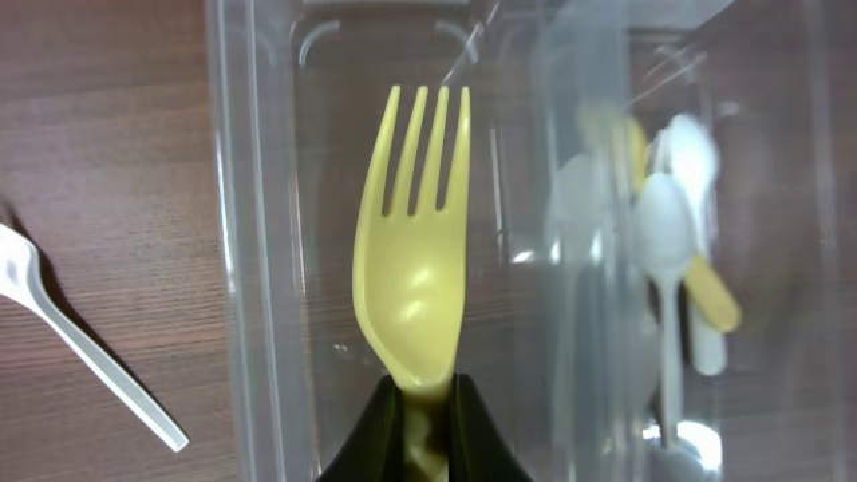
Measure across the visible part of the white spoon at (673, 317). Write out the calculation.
Physical size: about 14.0 cm
Endpoints: (657, 173), (682, 396)
Apparent size = sqrt((682 - 657)^2 + (396 - 173)^2) = 224 px
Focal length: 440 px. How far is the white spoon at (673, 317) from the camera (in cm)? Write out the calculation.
Depth = focal length * physical size / apparent size = 440 * 14.0 / 224 = 27.5 cm
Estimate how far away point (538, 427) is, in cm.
25.6
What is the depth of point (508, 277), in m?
0.254
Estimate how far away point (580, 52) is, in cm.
26.1
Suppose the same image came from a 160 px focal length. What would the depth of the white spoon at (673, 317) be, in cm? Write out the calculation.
Depth = focal length * physical size / apparent size = 160 * 14.0 / 224 = 10.0 cm
